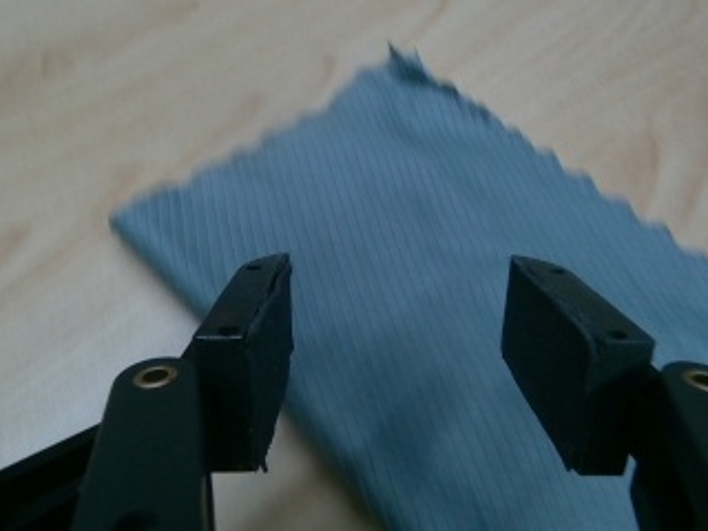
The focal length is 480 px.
In camera coordinates, the spot at pixel [503, 217] has a depth of 5.9 inches.
The distance from the camera to the spot at pixel [12, 235] is 5.5 inches.
The photo places the spot at pixel [153, 133] at a depth of 6.3 inches.
Seen from the camera, the spot at pixel [492, 321] lies at a depth of 5.3 inches.
Between the spot at pixel [319, 105] and the spot at pixel [669, 317], the object deeper in the scene is the spot at pixel [319, 105].
Measured from the camera, the spot at pixel [525, 162] is 6.3 inches away.
